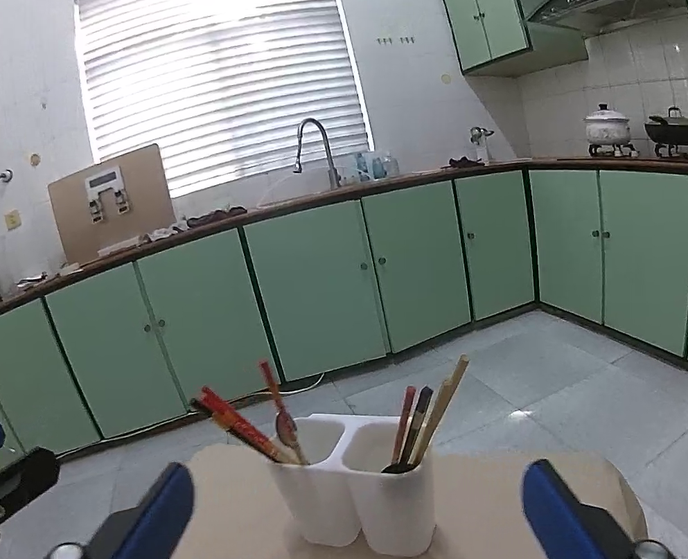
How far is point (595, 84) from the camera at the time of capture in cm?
186.2

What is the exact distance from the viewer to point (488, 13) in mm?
1894

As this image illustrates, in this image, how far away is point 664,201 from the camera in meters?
1.196

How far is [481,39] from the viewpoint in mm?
2029

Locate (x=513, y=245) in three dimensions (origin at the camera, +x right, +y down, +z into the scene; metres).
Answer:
(0.829, -0.186, 1.989)

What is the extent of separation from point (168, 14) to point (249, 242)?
1.441 meters

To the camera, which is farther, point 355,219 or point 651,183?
point 355,219

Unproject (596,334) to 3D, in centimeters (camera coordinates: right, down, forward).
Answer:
(115.0, 21.4, 169.1)

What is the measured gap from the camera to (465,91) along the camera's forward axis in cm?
235.9

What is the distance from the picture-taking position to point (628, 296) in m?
1.472

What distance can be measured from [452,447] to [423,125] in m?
1.801

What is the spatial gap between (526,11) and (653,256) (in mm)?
1340

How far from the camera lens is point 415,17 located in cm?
219.0

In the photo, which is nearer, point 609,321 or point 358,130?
point 609,321

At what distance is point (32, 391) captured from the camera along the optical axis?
1433 millimetres

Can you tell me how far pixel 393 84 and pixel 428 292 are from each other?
4.035ft

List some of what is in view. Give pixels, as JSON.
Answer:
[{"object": "spoon", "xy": [287, 426]}]

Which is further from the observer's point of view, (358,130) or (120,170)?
(358,130)
